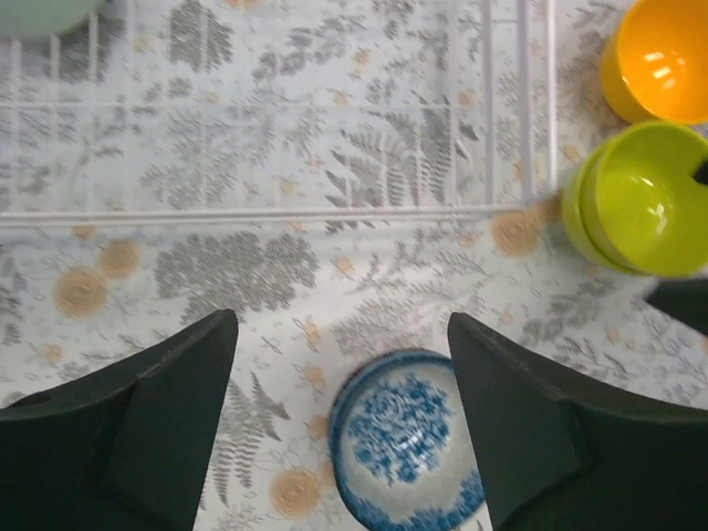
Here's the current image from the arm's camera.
> Which border of the image, right or left, is nearer to the lime-yellow bowl @ x=643, y=199? Return JSON.
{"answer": "right"}
> If this photo were printed and then turned round through a half circle, which side would the lime-yellow bowl @ x=643, y=199 be on, right or left? Return JSON.
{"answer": "left"}
